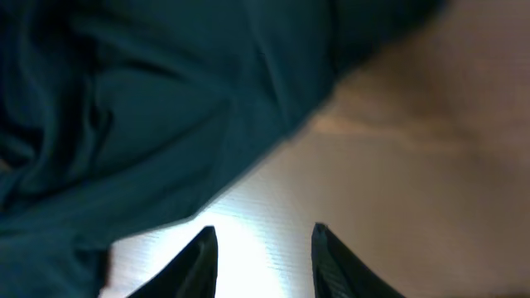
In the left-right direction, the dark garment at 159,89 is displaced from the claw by 10.4 cm left.
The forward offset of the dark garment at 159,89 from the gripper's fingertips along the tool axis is 19.5 cm.
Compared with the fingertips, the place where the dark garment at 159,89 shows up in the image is higher.
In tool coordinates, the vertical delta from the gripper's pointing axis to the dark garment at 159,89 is 1.3 cm up.
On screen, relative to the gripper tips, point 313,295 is lower.
